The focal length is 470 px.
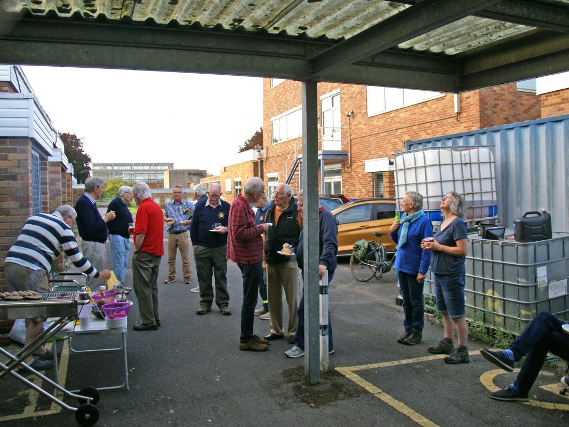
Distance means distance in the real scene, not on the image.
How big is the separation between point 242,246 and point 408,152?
446 cm

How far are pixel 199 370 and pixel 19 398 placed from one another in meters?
1.71

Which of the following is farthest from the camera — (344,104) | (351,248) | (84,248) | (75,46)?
(344,104)

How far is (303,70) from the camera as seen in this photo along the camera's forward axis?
4449 millimetres

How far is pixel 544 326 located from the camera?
402 cm

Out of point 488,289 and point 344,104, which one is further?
point 344,104

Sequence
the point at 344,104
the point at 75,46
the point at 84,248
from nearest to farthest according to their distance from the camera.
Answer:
1. the point at 75,46
2. the point at 84,248
3. the point at 344,104

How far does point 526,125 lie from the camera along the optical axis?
8.27m

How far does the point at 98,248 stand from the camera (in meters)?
7.38

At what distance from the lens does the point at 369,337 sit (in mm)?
6174

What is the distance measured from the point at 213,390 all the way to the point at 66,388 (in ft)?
4.70

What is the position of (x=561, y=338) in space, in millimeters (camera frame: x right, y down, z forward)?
(2303, 1039, 3932)

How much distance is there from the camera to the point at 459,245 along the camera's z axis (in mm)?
5082

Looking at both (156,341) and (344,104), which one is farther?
(344,104)

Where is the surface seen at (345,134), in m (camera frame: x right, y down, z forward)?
(2.54, -3.31, 19.63)

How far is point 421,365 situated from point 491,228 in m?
2.20

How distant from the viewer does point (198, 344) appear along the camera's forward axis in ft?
19.4

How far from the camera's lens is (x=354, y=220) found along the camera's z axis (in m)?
12.0

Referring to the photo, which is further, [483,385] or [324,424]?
[483,385]

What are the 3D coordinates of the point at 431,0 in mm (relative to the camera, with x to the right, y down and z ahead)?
(980, -1422, 3149)

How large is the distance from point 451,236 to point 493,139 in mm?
4589

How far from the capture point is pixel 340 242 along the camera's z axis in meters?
11.8

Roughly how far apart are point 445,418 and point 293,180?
19711mm
